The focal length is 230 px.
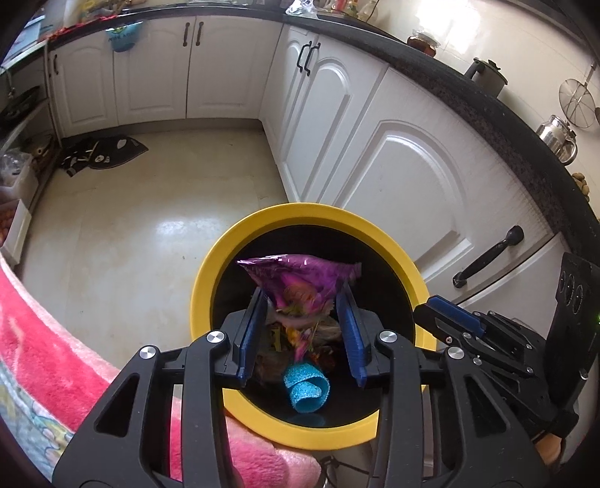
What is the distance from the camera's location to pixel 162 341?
1.776 ft

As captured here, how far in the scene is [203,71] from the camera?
83.6 cm

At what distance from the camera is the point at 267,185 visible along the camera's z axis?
1.02 m

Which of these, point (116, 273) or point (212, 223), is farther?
point (212, 223)

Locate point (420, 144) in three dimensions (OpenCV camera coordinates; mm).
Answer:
(188, -148, 304)

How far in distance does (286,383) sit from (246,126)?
1.30 meters

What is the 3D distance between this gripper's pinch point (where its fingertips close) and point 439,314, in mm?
106

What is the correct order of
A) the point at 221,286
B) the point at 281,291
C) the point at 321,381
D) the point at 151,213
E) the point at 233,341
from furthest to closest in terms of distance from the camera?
the point at 151,213
the point at 321,381
the point at 221,286
the point at 281,291
the point at 233,341

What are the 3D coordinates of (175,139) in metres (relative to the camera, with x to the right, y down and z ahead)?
(-0.680, -0.544, 1.048)

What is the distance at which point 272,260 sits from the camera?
4.13 inches

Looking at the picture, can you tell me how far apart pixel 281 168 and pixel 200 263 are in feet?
1.60

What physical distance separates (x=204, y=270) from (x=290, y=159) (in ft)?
2.34

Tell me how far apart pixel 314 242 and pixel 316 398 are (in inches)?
7.96

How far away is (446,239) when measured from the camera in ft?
0.93

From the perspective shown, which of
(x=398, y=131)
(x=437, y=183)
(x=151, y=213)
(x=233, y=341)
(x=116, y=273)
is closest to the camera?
(x=233, y=341)

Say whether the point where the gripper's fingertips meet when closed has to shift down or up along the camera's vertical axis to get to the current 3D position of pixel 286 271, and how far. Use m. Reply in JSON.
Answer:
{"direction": "up", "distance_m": 0.020}

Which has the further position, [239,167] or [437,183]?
[239,167]

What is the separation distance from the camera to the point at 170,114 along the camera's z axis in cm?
96.8

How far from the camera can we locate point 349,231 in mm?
294

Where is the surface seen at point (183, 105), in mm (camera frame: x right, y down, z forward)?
(-610, -701, 958)

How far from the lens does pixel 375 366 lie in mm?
67

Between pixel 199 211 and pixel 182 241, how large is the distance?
153 mm

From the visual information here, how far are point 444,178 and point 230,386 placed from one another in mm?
338

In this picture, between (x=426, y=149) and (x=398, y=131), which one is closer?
(x=426, y=149)

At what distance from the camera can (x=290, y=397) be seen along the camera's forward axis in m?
0.23

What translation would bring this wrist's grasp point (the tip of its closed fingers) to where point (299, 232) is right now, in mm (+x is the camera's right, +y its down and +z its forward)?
(0, -43, 158)

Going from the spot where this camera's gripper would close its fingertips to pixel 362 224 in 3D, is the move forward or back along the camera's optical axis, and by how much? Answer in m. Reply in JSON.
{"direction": "forward", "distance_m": 0.162}
